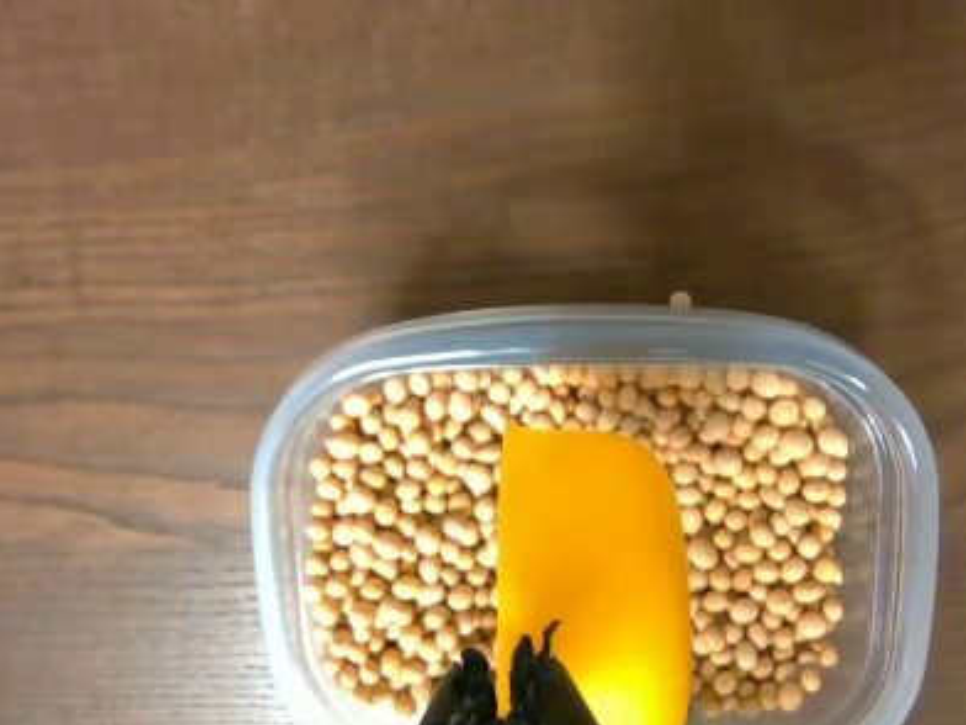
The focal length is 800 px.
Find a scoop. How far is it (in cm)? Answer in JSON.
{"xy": [592, 565], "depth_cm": 12.3}
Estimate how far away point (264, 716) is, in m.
0.290
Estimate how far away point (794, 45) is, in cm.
23.0
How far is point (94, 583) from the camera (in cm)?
28.6
